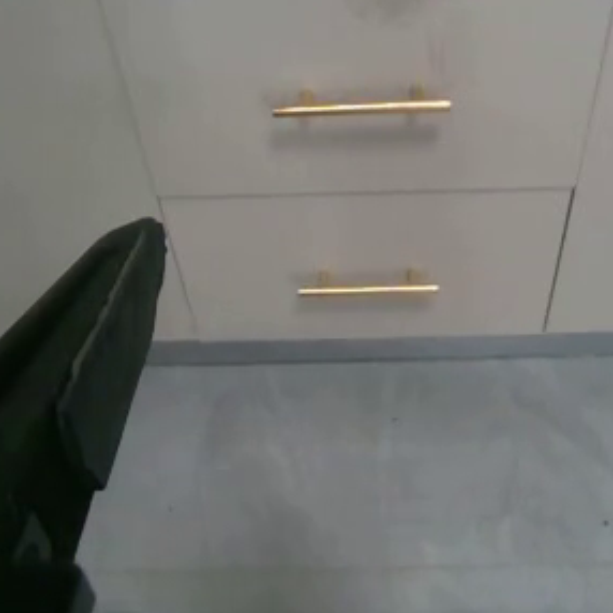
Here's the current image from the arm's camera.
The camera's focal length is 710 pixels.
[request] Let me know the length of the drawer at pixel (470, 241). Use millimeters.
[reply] Approximately 358 mm.
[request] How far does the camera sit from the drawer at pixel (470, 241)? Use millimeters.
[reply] Approximately 664 mm.
